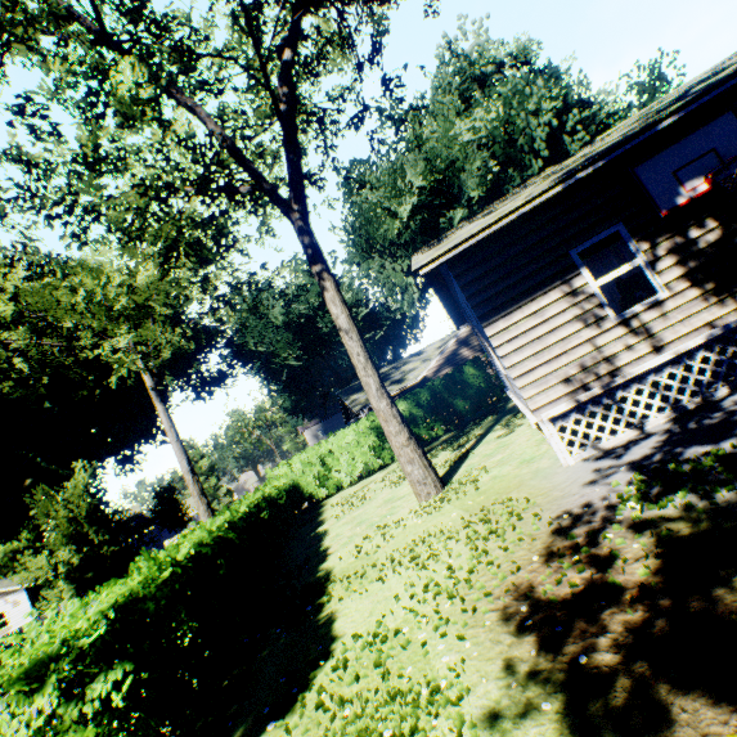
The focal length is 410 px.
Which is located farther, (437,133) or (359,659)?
(437,133)

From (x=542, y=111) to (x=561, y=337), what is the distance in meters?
25.3

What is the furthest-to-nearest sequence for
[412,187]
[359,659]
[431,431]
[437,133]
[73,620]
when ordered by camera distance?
[437,133], [412,187], [431,431], [359,659], [73,620]

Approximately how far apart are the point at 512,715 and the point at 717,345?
23.5ft

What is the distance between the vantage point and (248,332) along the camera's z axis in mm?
50955

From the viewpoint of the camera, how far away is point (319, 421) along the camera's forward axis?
7093 centimetres

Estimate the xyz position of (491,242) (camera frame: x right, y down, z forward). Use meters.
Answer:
(2.47, -2.52, 8.09)

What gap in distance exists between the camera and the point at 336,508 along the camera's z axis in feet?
58.9

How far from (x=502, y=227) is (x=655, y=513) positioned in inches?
189

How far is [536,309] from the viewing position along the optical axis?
25.9 feet

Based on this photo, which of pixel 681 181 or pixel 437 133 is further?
pixel 437 133

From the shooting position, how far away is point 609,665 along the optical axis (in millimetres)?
3157

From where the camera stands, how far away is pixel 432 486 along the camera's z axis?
10982mm

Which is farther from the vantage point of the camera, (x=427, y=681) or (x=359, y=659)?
(x=359, y=659)

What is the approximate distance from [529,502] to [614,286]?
42.7 ft

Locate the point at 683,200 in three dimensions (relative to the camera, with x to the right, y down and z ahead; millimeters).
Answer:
(5448, -2914, 6893)

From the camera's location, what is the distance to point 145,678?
183 inches

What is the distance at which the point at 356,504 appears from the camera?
52.5ft

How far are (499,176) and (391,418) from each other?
2288 centimetres

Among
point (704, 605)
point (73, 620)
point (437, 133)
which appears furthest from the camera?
point (437, 133)

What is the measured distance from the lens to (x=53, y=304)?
22395 mm

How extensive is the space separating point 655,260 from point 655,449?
3455mm

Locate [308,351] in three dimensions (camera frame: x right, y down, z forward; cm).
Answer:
(-790, -225, 5439)
